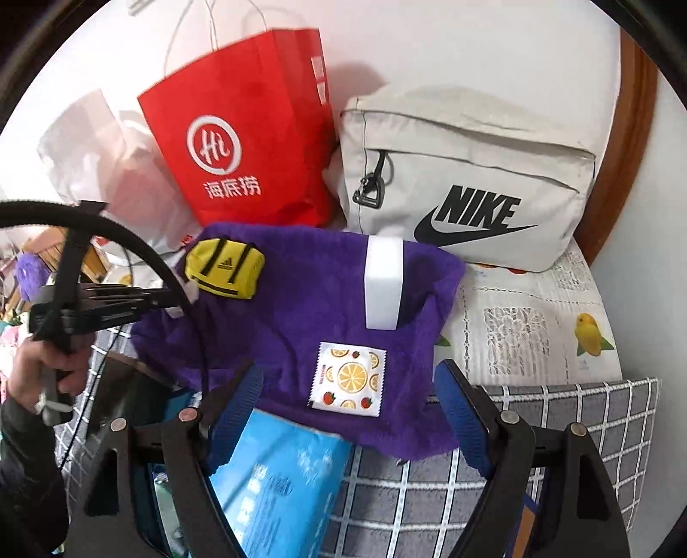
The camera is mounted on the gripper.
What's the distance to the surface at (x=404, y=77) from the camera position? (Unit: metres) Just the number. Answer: 0.278
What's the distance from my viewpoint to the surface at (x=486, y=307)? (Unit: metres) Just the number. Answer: 0.267
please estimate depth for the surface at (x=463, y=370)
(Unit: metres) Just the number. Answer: 0.230
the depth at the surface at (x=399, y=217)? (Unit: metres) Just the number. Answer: 0.274
